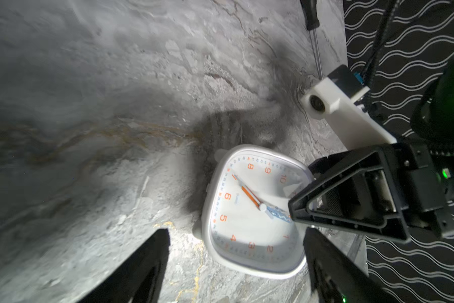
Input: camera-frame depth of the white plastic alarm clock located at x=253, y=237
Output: about 14.3 cm
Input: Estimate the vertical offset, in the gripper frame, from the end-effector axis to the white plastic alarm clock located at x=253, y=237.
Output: down by 4.2 cm
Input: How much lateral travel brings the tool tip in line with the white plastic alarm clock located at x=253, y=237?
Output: right by 1.2 cm
